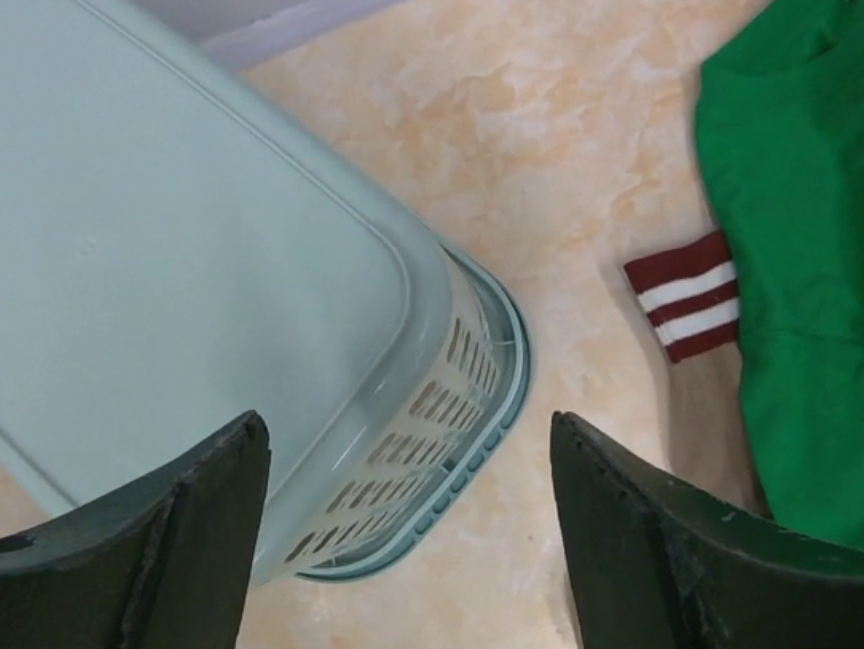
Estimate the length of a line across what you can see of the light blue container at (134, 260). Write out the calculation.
True span ≈ 15.3 cm
Edges: (20, 483), (297, 125)
Apparent span = √((297 - 20)² + (483 - 125)²) = 453 px
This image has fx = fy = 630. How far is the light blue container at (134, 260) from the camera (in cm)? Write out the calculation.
Distance = focal length × true span / apparent span = 630 × 15.3 / 453 = 21.3 cm
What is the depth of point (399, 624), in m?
0.347
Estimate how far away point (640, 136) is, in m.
0.353
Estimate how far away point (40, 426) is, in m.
0.209
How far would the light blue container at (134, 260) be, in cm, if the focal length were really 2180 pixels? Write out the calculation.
Distance = focal length × true span / apparent span = 2180 × 15.3 / 453 = 73.6 cm
